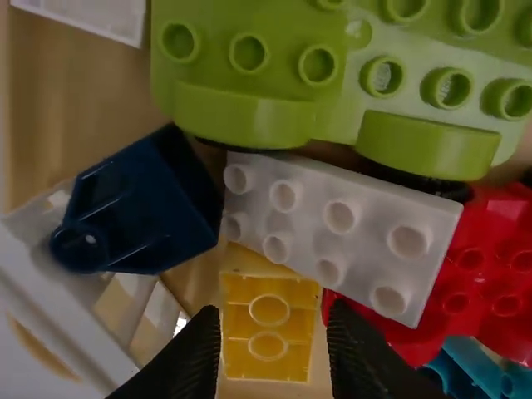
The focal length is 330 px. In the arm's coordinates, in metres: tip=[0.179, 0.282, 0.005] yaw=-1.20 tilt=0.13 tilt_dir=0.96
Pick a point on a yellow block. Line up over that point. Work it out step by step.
Yellow block: at (268, 328)
Where the gripper would land: (276, 308)
Offset right in the image ≈ -0.002 m
Offset up in the image ≈ -0.009 m
Image right, in the arm's axes = (cos(yaw), sin(yaw)) = (cos(-1.20), sin(-1.20)) = (0.362, -0.932)
Image up, in the arm's axes = (-sin(yaw), cos(yaw)) = (0.932, 0.362)
Move = offset right × image right + offset up × image up = -0.002 × (0.362, -0.932) + (-0.009) × (0.932, 0.362) = (-0.009, -0.001) m
Target = tip + move = (0.179, 0.282) + (-0.009, -0.001) = (0.170, 0.281) m
Distance to move = √((-0.009)² + (-0.001)²) = 0.009 m
Already lined up (within 0.02 m)? 0.009 < 0.02, so yes
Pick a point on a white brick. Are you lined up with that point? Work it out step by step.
White brick: at (332, 220)
Where the gripper would land: (276, 308)
Offset right in the image ≈ 0.015 m
Offset up in the image ≈ 0.033 m
Image right, in the arm's axes = (cos(yaw), sin(yaw)) = (cos(-1.20), sin(-1.20)) = (0.362, -0.932)
Image up, in the arm's axes = (-sin(yaw), cos(yaw)) = (0.932, 0.362)
Move = offset right × image right + offset up × image up = 0.015 × (0.362, -0.932) + 0.033 × (0.932, 0.362) = (0.036, -0.002) m
Target = tip + move = (0.179, 0.282) + (0.036, -0.002) = (0.215, 0.280) m
Distance to move = √(0.036² + (-0.002)²) = 0.036 m
Lined up (within 0.02 m)? 0.036 ≥ 0.02, so no
